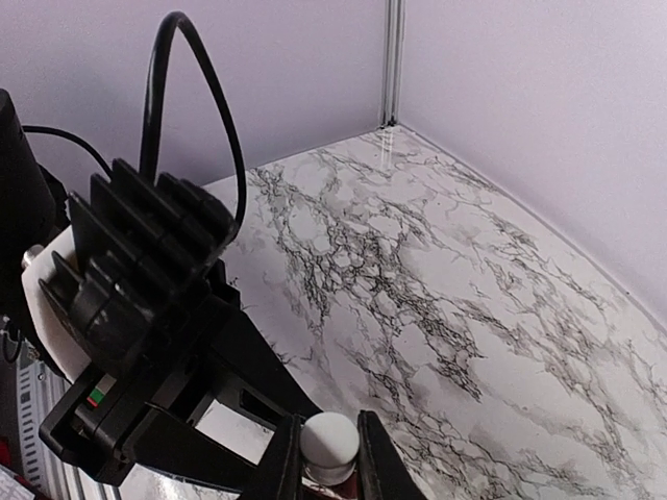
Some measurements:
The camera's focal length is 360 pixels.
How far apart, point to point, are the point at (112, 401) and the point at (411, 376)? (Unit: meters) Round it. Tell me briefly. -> As the crow flies, the point at (112, 401) to the point at (411, 376) is 0.33 m.
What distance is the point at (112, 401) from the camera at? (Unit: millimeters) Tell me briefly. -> The distance from the camera to the point at (112, 401) is 94 mm.
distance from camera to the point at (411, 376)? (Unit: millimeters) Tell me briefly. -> Measured from the camera, the point at (411, 376) is 367 mm away.
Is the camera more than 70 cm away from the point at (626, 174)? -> no
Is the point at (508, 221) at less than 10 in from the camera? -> no
